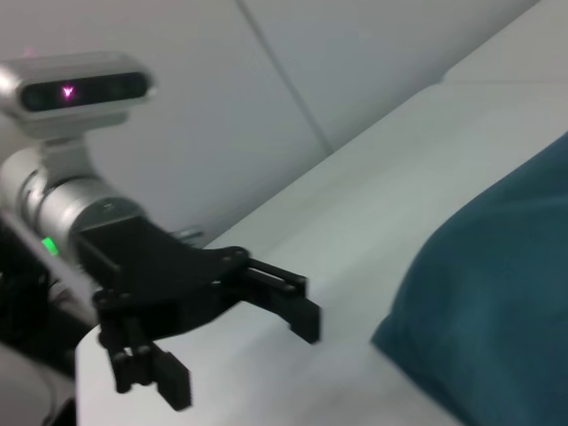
What distance is the shirt at pixel column 513, row 303 from the camera at in millimetres? Return JSON.

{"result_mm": 373}

What's the distance from my viewpoint to pixel column 263, row 95 in millimetres? Return JSON.

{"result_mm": 802}

Estimate depth: pixel column 109, row 137. Give it in millimetres. Return JSON.

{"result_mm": 747}

which one closer to camera, pixel column 381, row 188 or pixel column 112, row 312? Return JSON.

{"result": "pixel column 112, row 312"}

distance from the shirt at pixel column 513, row 303 to pixel column 112, row 312 in millimetres? Return JSON.

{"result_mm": 237}

